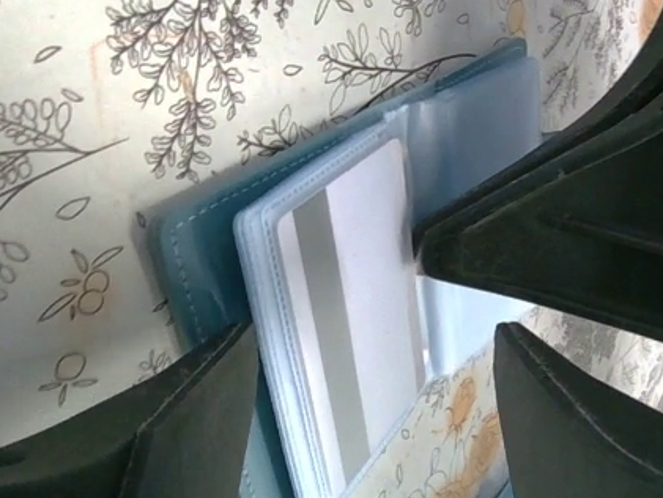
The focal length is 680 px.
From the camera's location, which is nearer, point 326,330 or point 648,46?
point 326,330

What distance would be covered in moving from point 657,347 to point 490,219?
1.283 ft

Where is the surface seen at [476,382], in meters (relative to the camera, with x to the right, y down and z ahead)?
(0.059, 0.054, 0.271)

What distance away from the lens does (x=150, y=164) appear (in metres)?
0.14

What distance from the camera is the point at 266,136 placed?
15.9 centimetres

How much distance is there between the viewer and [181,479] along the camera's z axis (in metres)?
0.09

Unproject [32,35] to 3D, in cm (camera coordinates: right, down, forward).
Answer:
(-4.9, -3.5, 11.5)

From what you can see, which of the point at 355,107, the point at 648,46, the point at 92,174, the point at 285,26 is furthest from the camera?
the point at 648,46

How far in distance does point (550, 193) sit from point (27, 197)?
0.13 meters

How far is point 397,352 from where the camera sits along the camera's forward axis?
0.20 metres

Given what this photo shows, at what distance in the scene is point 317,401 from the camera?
173mm

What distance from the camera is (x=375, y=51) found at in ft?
0.59

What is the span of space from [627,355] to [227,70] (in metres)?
0.39

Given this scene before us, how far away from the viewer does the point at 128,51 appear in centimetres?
12.9

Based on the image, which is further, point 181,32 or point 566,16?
point 566,16

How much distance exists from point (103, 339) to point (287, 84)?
2.76 inches

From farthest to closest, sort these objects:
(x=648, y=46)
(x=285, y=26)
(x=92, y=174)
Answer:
1. (x=648, y=46)
2. (x=285, y=26)
3. (x=92, y=174)

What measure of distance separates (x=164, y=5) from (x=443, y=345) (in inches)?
5.44

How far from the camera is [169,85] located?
0.14 m

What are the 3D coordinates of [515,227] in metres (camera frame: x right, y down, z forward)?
(0.052, -0.006, 0.185)

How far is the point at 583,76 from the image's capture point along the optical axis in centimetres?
29.2

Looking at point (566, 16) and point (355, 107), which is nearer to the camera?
point (355, 107)

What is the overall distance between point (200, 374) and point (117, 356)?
0.128ft
